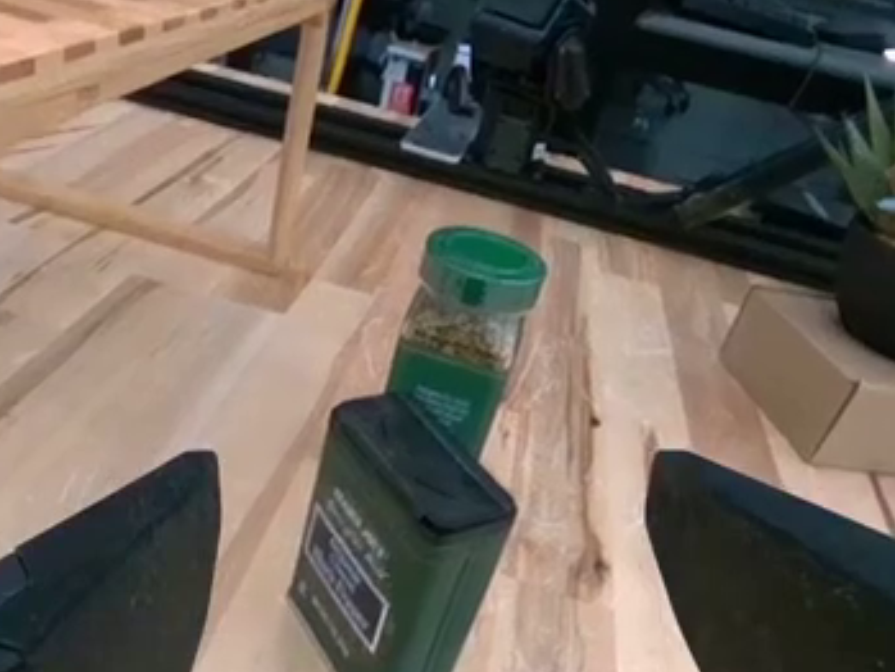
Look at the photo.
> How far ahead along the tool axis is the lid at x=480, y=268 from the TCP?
189 millimetres.
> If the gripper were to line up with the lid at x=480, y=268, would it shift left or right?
Right.
